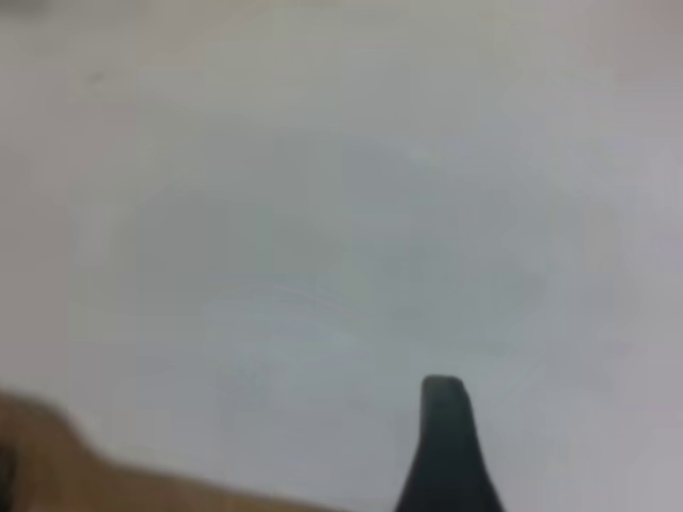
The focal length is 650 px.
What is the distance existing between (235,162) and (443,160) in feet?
0.523

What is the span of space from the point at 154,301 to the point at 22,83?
0.713 feet

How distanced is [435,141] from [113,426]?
1.016 ft

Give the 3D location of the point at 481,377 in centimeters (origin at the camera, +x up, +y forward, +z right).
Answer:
(-7.7, 43.1, 9.7)

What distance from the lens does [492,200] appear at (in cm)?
48.9

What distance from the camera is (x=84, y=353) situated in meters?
0.425

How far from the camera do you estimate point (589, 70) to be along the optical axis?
0.544 m

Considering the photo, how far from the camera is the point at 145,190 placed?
18.83 inches

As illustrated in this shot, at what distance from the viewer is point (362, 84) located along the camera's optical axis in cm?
52.8

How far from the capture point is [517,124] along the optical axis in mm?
518

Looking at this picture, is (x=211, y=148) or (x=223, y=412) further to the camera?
(x=211, y=148)

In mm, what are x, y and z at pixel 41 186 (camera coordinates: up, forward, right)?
(55, 476, -214)

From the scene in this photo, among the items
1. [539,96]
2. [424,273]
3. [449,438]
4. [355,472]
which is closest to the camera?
[449,438]

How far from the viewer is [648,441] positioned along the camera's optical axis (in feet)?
1.371

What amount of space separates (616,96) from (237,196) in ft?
1.043

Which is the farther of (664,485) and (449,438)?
(664,485)

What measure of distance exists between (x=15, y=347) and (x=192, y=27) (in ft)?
0.956

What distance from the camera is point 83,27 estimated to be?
1.766ft

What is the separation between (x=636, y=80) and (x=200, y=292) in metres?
0.394

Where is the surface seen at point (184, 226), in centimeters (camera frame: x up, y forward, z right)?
(2.5, 46.8, -10.9)

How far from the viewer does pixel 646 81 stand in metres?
0.541

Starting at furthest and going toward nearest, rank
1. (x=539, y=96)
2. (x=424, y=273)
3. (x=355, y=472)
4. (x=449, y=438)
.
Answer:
(x=539, y=96) → (x=424, y=273) → (x=355, y=472) → (x=449, y=438)

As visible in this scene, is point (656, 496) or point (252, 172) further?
point (252, 172)
